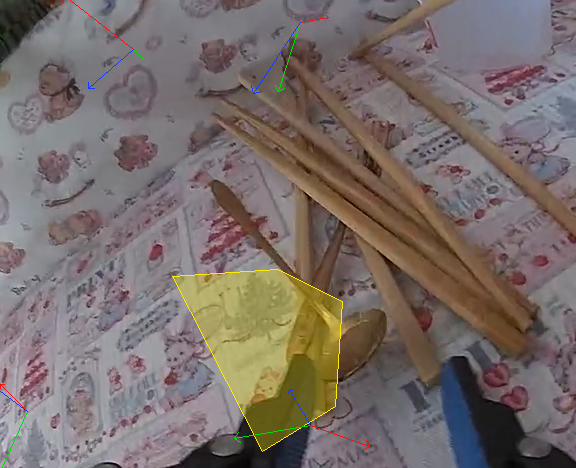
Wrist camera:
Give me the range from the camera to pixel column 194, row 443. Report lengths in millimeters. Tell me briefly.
I'd say 153 millimeters.

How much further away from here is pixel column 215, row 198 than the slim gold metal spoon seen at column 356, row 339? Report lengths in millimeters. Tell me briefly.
The gap is 117 millimeters.

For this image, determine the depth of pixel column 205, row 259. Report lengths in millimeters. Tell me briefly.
The depth is 218 millimeters.

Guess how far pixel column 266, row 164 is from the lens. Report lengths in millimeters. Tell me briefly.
The depth is 246 millimeters.

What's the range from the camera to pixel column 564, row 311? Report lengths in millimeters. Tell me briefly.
115 millimeters, roughly.

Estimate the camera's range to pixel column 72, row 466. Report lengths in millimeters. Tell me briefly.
Around 177 millimeters.

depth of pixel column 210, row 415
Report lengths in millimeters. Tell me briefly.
Looks like 157 millimeters.

